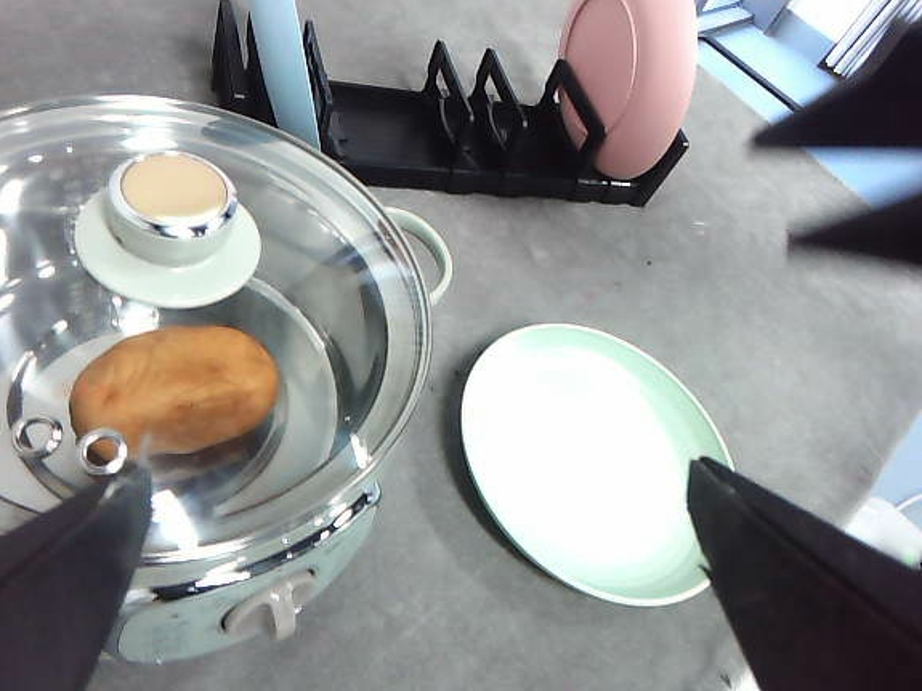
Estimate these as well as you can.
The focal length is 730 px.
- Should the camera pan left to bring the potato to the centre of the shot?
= yes
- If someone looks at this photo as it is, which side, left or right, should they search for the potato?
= left
